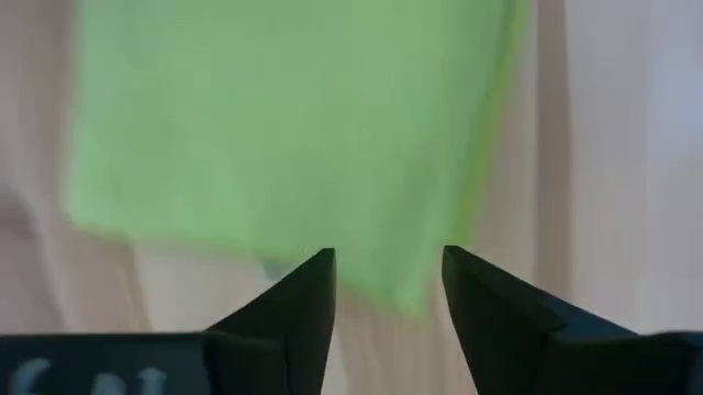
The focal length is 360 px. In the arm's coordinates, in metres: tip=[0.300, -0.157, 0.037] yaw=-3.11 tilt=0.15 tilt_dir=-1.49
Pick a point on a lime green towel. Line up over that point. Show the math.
Lime green towel: at (287, 119)
Going straight down, the gripper lands at: (379, 227)
Error right in the picture ≈ -0.037 m
Error up in the picture ≈ 0.044 m
Picture right, in the arm's axes = (cos(yaw), sin(yaw)) = (cos(-3.11), sin(-3.11)) = (-1.000, -0.032)
Picture up, in the arm's axes = (-sin(yaw), cos(yaw)) = (0.032, -1.000)
Move = error right × picture right + error up × picture up = -0.037 × (-1.000, -0.032) + 0.044 × (0.032, -1.000) = (0.038, -0.043) m
Target = tip + move = (0.300, -0.157) + (0.038, -0.043) = (0.338, -0.200) m
Length of the move = √(0.038² + (-0.043)²) = 0.057 m
Lined up to begin with (within 0.02 m)? 0.057 ≥ 0.02, so no
